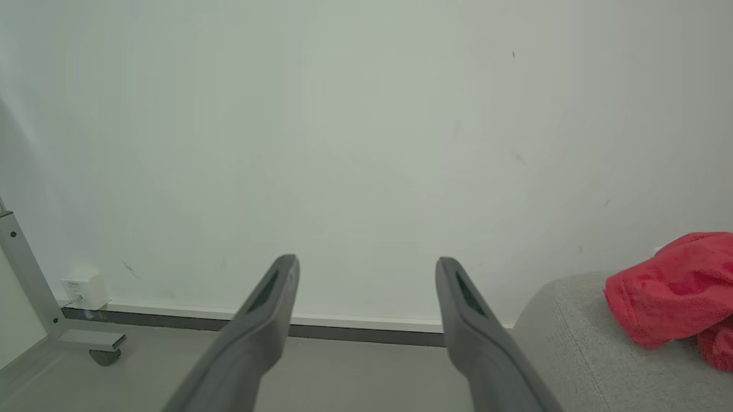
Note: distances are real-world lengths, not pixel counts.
**How distant is point x=604, y=201 from point x=702, y=81? A rough figure will do. Write numbers in words.**
Twenty-two centimetres.

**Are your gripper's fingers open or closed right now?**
Open, with nothing between them

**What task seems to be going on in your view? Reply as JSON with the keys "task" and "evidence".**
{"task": "unclear, possibly about to pick up the red cloth", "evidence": "the gripper is empty and facing a wall, with a red cloth lying off to the right"}

**Depth reading at the seat seen at x=601, y=380? A rough figure will do. Write numbers in words.**
Twenty-eight centimetres.

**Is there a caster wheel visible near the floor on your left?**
Yes, there is a dark caster wheel near the floor on the left.

**Not the pixel distance, the real one: how far is point x=595, y=410 from the seat seen at x=601, y=380? A rough figure will do. Write numbers in words.**
Three centimetres.

